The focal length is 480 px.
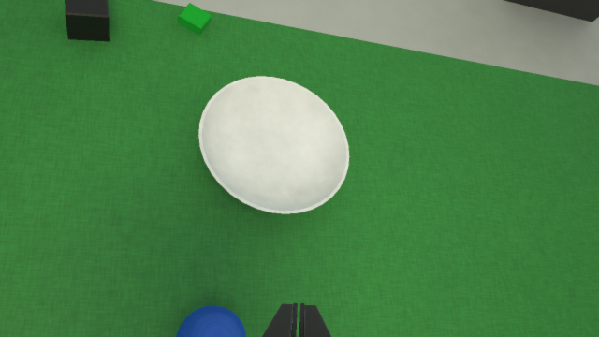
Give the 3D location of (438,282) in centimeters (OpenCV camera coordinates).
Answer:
(14.9, 12.2, 51.2)

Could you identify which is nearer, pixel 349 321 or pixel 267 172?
pixel 349 321

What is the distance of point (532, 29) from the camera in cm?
187.2

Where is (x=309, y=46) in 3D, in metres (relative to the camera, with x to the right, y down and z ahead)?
(0.012, -0.154, 0.603)

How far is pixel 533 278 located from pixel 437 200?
0.142 m

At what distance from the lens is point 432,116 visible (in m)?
0.619

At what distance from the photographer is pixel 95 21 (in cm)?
47.8

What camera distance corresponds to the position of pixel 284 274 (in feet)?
1.507

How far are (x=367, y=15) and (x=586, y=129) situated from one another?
1.008m

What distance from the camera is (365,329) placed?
0.462 metres

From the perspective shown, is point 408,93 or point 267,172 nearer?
point 267,172

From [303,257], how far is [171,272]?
0.128m

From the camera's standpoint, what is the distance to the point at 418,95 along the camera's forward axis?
62.8 cm

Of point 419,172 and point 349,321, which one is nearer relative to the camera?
point 349,321

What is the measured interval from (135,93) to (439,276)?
37.6cm

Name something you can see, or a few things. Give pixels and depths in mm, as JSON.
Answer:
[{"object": "block", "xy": [87, 20], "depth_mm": 475}, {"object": "bowl", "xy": [273, 145], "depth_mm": 515}]

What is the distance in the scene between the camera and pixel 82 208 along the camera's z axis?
0.425m

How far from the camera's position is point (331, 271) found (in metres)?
0.477
